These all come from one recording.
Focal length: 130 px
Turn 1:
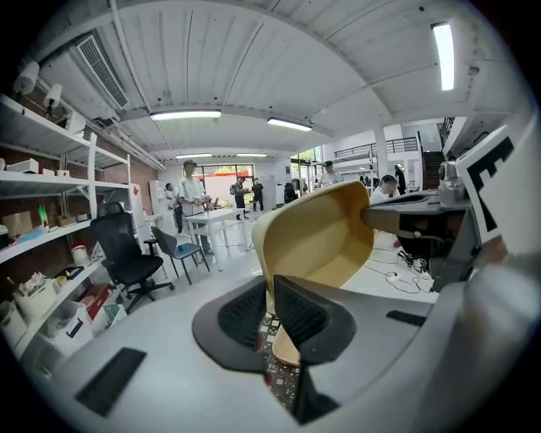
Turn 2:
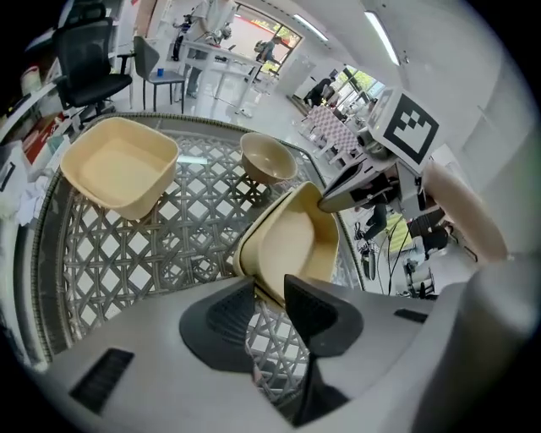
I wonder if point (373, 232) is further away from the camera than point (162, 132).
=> yes
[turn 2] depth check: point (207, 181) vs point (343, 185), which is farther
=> point (207, 181)
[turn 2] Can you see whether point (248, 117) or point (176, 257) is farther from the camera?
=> point (248, 117)
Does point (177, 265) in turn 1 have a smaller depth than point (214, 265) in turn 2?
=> no
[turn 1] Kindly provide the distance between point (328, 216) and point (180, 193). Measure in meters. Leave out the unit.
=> 2.15
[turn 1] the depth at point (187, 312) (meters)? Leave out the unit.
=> 0.94
